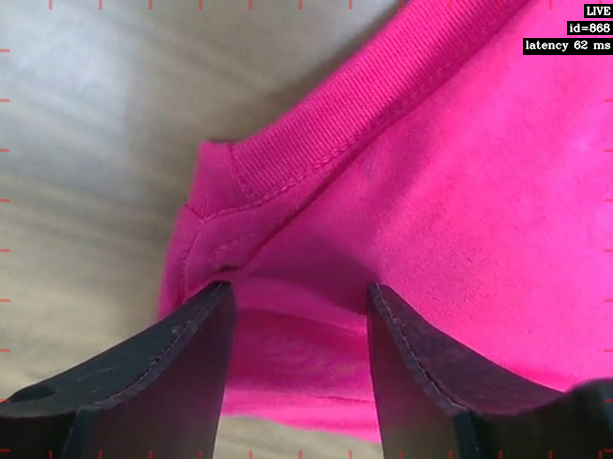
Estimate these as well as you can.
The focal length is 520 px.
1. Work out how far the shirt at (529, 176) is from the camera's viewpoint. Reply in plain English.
I'd say 0.141 m.
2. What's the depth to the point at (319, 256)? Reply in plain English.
0.142 m or so.
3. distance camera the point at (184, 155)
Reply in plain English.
That's 0.132 m.
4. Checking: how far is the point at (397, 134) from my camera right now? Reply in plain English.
Around 0.129 m.
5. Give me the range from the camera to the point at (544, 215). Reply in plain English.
Close to 0.148 m.
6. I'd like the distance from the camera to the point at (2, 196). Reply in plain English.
Approximately 0.132 m.
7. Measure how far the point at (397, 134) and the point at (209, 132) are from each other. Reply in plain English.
About 0.046 m.
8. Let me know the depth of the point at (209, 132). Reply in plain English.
Its depth is about 0.130 m.
